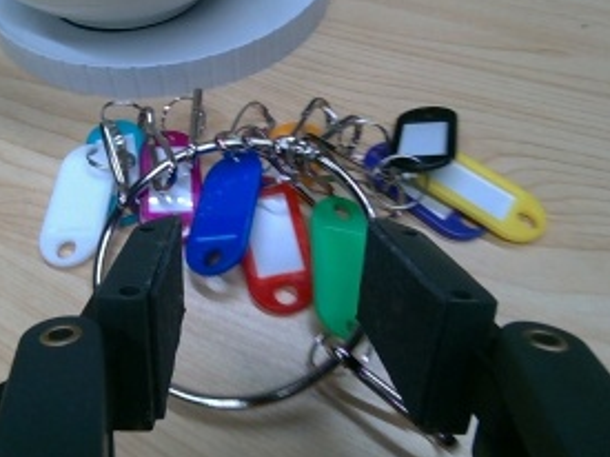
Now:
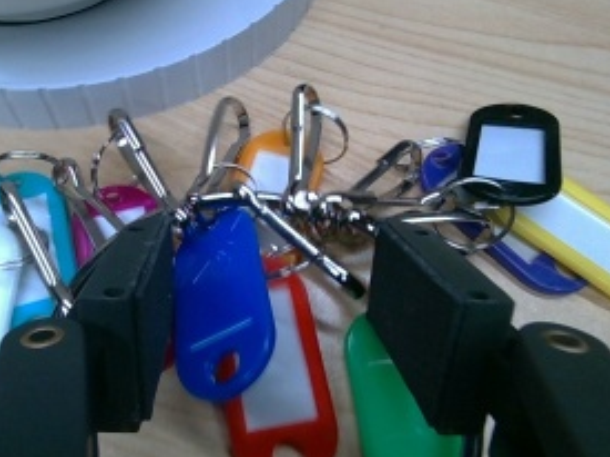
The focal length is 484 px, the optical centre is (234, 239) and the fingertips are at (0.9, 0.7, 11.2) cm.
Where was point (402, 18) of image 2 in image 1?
[384, 33]
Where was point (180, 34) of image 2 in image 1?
[226, 36]
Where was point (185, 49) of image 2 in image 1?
[228, 45]
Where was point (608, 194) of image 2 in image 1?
[523, 142]
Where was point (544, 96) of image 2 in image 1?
[483, 82]
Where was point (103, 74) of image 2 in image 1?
[173, 59]
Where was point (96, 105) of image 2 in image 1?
[167, 81]
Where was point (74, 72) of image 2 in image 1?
[154, 58]
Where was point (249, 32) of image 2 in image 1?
[272, 36]
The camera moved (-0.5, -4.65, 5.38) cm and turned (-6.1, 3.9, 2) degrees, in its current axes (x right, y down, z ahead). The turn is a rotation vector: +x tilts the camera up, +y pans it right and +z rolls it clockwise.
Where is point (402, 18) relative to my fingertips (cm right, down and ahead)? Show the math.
Match in image 1: (384, 33)
Lens distortion: small
Corrected for the turn = (384, 33) rotated by (6.1, -3.9, -2) degrees = (347, -31)
Shift in x = 347 − 402 = -55 px
Pixels from centre = 347 − 234 = 113 px
Depth = (focal length × move right − pixels from centre × move ahead) / shift = (484 × (-0.5) − 113 × 5.38) / (-55) = (-242 − 607.94) / (-55) = -849.94 / (-55) = 15.5 cm
Right of the camera = (x − centre x) × depth / focal length = (402 − 234) × 15.5 / 484 = 5.4 cm
Down from the camera = (y − centre y) × depth / focal length = (18 − 239) × 15.5 / 484 = -7.1 cm
From the fingertips = (right, down, depth) − fingertips = (5.4, -7.1, 15.5) − (0.9, 0.7, 11.2) = (4.5, -7.8, 4.3) cm
If I closed now, would that point be between the fingertips? no
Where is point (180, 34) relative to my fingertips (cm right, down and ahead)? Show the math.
Match in image 1: (226, 36)
Lens distortion: small
Corrected for the turn = (226, 36) rotated by (6.1, -3.9, -2) degrees = (183, -28)
Shift in y = -28 − 34 = -62 px
Pixels from centre = -28 − 239 = -267 px
Depth = (focal length × move down − pixels from centre × move ahead) / shift = (484 × (-4.65) − (-267) × 5.38) / (-62) = (-2250.6 − (-1436.46)) / (-62) = -814.14 / (-62) = 13.1 cm
Right of the camera = (x − centre x) × depth / focal length = (180 − 234) × 13.1 / 484 = -1.5 cm
Down from the camera = (y − centre y) × depth / focal length = (34 − 239) × 13.1 / 484 = -5.5 cm
From the fingertips = (right, down, depth) − fingertips = (-1.5, -5.5, 13.1) − (0.9, 0.7, 11.2) = (-2.4, -6.2, 1.9) cm
If I closed now, would that point be between the fingertips? no
